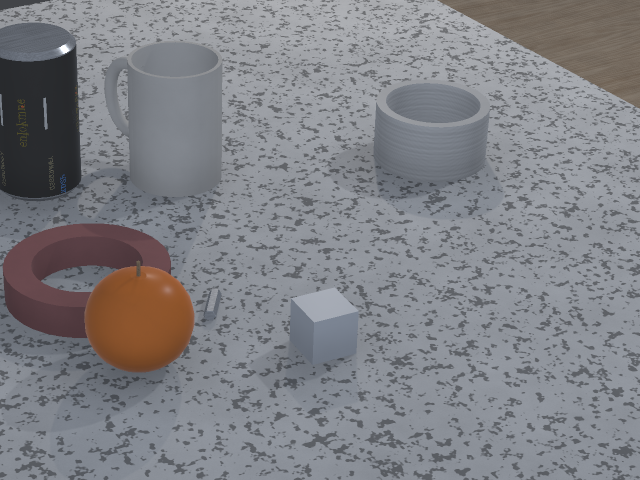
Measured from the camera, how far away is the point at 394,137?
4.311 feet

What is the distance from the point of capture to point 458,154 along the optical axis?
131.2 cm

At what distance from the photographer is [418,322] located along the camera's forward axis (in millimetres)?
1137

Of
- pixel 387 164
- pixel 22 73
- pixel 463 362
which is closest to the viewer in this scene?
pixel 463 362

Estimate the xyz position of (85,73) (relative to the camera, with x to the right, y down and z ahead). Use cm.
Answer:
(-20.8, -14.8, 147.8)

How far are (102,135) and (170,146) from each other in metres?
0.129

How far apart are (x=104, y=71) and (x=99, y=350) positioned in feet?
1.604

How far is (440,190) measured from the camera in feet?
4.288

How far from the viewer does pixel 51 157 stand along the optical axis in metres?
1.250

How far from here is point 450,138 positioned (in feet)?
4.271

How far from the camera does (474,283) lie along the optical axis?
1.185 metres

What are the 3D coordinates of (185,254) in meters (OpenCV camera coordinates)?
(-0.097, 0.010, 1.206)

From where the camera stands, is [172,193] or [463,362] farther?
[172,193]

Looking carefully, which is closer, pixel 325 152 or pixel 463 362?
pixel 463 362

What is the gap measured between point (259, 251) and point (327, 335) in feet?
0.495

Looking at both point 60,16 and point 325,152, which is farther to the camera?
point 60,16

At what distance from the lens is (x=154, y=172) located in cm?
127.5

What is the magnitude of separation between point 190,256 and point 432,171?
0.732 feet

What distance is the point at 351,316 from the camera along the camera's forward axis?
3.555ft

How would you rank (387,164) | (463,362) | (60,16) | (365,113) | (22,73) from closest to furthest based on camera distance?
(463,362), (22,73), (387,164), (365,113), (60,16)

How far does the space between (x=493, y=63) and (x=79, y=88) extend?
0.378 m

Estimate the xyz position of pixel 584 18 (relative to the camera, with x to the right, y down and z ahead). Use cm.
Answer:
(53.2, -44.5, 335.3)

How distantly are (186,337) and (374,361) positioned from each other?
0.417 feet
